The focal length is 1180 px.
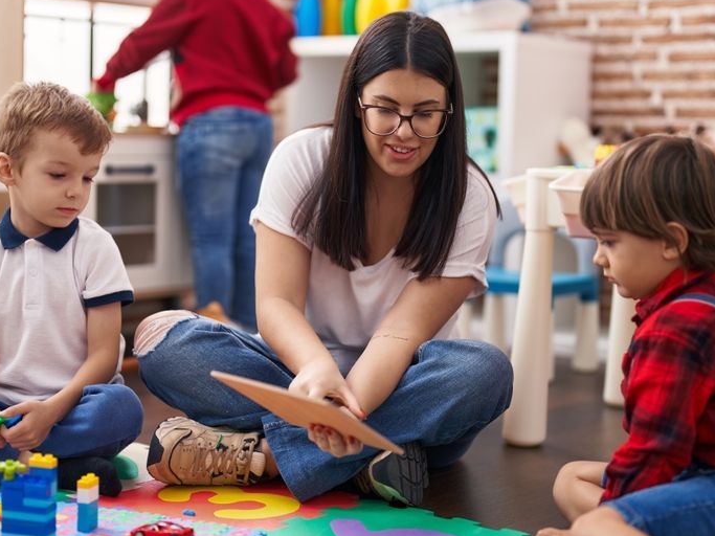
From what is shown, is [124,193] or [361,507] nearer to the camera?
[361,507]

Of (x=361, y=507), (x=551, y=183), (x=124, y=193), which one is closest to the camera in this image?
(x=361, y=507)

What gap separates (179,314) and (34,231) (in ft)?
1.00

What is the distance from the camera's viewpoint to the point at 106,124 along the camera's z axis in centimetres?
209

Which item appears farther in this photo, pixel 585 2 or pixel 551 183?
pixel 585 2

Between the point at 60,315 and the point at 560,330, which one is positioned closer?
the point at 60,315

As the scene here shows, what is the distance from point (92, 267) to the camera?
6.92 feet

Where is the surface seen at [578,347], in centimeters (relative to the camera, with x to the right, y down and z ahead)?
(65, 23, 348)

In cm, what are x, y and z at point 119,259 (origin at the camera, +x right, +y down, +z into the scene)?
(-44, -2, 217)

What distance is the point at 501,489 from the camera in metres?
2.15

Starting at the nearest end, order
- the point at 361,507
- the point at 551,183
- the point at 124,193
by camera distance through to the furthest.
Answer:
the point at 361,507, the point at 551,183, the point at 124,193

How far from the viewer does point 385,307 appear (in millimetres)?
2171

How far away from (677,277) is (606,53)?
2.60m

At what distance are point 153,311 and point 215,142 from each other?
2.53ft

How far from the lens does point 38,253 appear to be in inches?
82.5

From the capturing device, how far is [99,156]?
211 cm

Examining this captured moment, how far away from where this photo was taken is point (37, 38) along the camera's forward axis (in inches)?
153

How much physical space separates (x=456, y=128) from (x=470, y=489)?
2.15 feet

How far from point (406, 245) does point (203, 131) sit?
1678mm

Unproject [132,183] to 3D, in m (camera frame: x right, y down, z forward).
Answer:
(-0.72, -0.27, 3.73)

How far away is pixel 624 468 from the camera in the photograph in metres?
1.65

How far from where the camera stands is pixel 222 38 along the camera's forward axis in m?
3.66

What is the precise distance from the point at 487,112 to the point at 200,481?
223 cm
